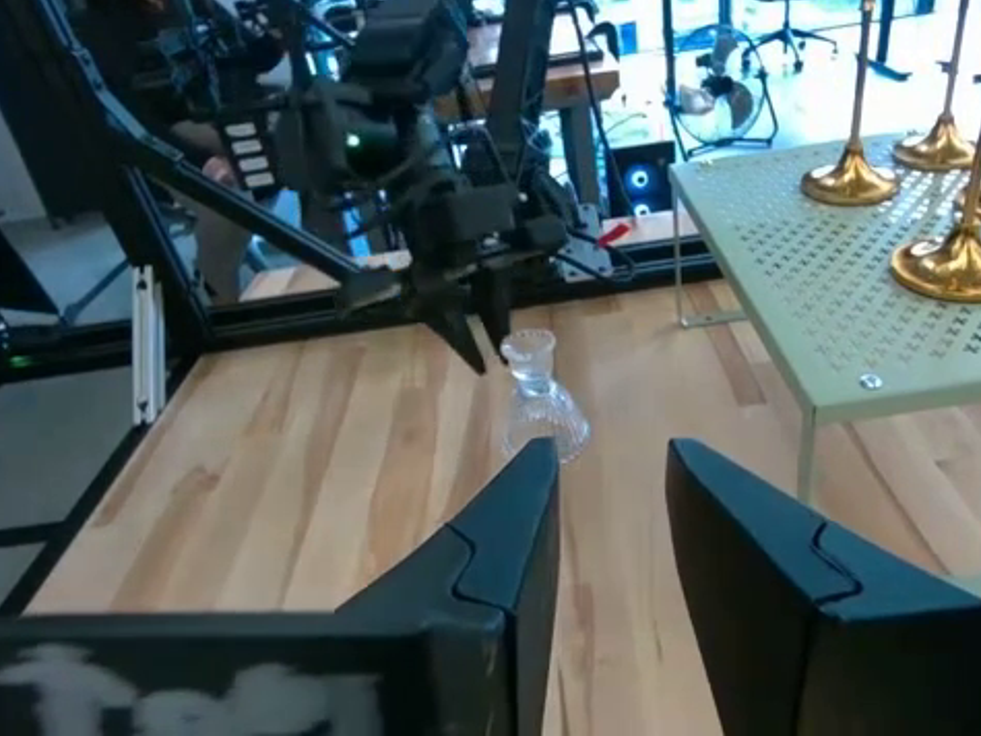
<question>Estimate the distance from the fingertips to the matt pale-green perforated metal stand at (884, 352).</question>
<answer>Approximately 25.0 centimetres</answer>
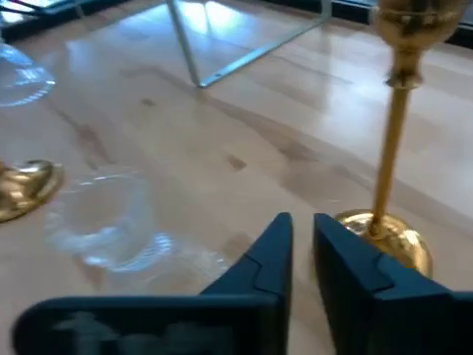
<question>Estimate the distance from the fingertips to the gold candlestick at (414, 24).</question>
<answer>Approximately 7.0 centimetres</answer>
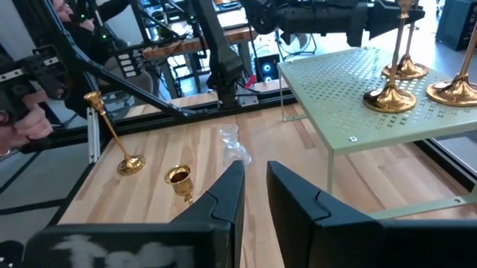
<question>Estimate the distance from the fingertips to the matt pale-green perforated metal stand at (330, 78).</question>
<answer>Approximately 38.9 centimetres</answer>
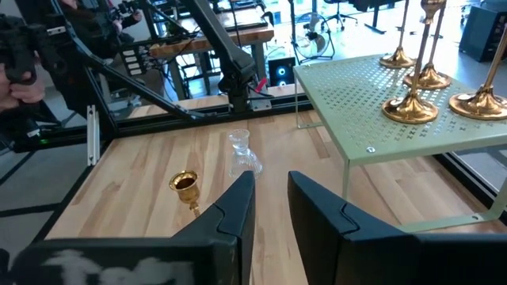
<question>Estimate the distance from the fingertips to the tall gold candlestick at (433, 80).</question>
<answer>Approximately 40.7 centimetres</answer>
